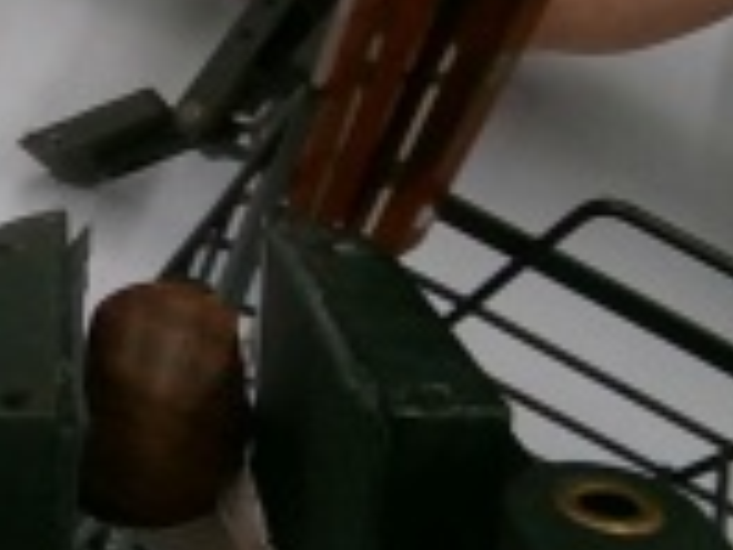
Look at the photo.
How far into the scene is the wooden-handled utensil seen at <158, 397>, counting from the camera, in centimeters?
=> The wooden-handled utensil seen at <158, 397> sits about 9.6cm away.
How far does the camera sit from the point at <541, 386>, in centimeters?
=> About 37.2cm from the camera.
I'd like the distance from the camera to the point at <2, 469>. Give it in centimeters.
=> It's 7.4cm away.
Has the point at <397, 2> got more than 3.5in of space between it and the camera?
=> Yep
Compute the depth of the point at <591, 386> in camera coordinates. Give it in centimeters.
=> Close to 38.2cm.
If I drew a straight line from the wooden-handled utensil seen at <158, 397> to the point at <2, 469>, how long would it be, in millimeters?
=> About 23mm, straight-line.
